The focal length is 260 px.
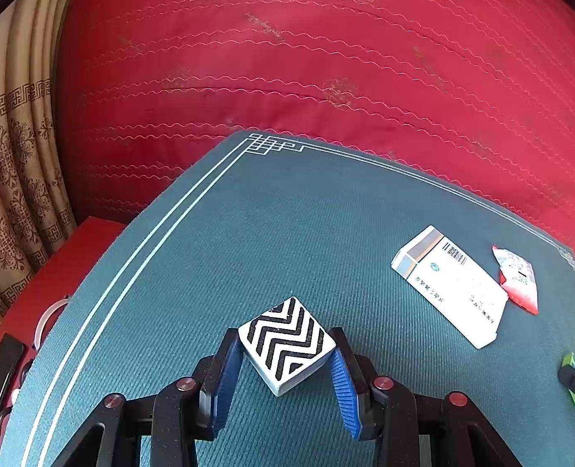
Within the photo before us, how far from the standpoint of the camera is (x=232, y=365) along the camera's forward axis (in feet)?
0.284

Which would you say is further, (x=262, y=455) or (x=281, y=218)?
(x=281, y=218)

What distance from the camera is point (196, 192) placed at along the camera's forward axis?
0.789 ft

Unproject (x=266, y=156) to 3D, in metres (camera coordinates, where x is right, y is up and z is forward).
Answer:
(-0.027, 0.099, 0.320)

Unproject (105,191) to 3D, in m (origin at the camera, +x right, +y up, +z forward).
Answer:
(-0.488, 0.133, 0.563)

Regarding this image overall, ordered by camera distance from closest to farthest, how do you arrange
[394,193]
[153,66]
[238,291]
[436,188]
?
[238,291]
[394,193]
[436,188]
[153,66]

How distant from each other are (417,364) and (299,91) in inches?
18.00

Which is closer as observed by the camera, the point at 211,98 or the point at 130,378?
the point at 130,378

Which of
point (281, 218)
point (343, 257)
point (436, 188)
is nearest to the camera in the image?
point (343, 257)

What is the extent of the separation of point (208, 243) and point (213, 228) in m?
0.018

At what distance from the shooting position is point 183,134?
0.479 metres

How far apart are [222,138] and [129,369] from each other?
45.9cm

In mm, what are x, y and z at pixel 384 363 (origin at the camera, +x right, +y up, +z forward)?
(59, -76, 132)

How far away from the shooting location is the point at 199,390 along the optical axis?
68 millimetres

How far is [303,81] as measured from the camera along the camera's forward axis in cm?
41.5

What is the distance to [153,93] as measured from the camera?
17.02 inches

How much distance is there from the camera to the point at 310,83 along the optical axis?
0.415 m

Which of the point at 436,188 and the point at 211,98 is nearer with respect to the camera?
the point at 436,188

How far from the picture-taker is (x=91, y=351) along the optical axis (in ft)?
0.354

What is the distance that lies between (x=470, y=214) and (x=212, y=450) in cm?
38.9

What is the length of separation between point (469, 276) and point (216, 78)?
50.0cm

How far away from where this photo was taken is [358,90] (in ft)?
1.359

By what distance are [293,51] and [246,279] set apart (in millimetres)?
425
